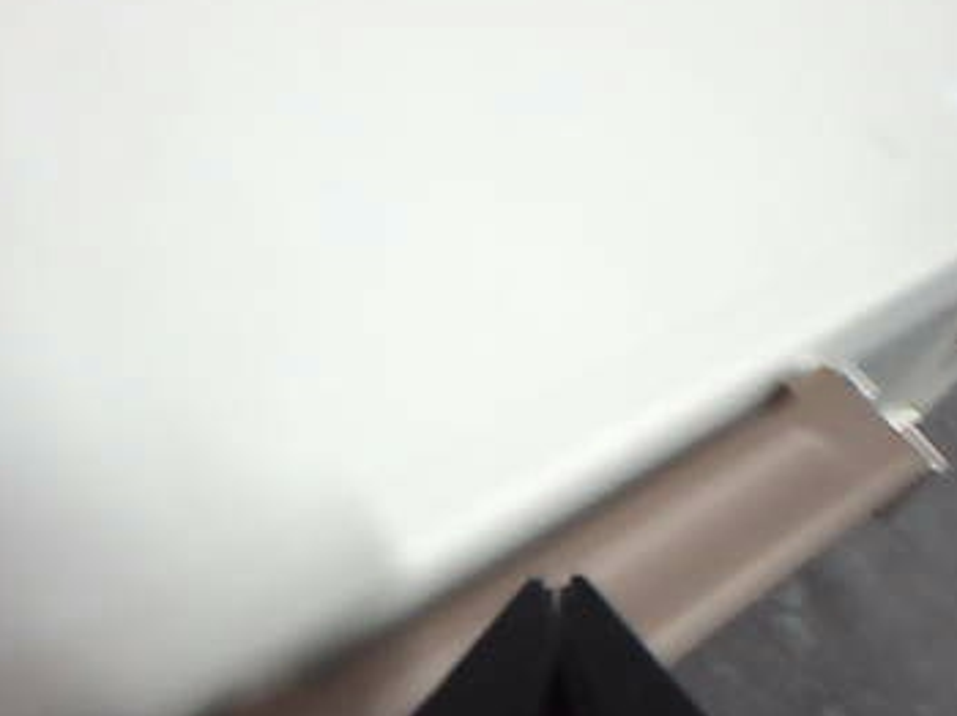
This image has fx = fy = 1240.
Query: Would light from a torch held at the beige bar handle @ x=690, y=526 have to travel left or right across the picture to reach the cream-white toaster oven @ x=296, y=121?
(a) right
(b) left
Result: (b) left
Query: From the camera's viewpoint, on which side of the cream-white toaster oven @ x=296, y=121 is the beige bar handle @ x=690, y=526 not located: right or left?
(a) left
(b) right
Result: (a) left
